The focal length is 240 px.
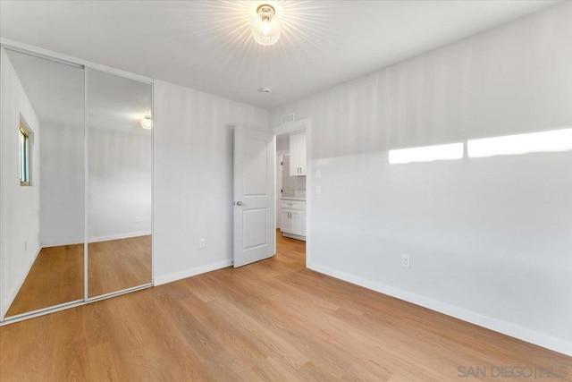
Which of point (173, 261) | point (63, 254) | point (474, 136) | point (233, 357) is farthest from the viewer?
point (173, 261)

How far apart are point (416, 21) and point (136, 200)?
10.6 feet

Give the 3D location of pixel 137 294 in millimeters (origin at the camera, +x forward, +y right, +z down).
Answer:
(2613, -1631, 1136)

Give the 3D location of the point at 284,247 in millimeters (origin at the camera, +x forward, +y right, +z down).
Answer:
(4676, -26, 1104)

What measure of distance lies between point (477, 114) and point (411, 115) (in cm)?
54

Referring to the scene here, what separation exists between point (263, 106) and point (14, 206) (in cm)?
308

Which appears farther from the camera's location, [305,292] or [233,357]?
[305,292]

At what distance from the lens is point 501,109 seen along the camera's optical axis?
75.3 inches

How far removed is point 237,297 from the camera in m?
2.54

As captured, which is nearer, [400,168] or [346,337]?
[346,337]

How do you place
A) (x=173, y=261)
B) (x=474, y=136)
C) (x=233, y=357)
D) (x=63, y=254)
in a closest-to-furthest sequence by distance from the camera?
(x=233, y=357), (x=474, y=136), (x=63, y=254), (x=173, y=261)

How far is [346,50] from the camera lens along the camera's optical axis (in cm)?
224

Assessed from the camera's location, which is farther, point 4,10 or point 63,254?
point 63,254

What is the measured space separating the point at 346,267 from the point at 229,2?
2866 mm

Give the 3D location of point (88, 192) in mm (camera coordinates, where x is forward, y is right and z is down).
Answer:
(2461, -2043, 18)

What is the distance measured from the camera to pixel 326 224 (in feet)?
10.5

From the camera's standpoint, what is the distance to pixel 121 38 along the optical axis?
6.72 ft

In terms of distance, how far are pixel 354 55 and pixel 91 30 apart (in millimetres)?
2285

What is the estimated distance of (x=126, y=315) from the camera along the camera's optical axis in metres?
2.19

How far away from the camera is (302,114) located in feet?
11.5

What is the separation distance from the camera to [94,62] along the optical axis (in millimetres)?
2457

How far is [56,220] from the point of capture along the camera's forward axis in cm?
231

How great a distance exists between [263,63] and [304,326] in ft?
8.34
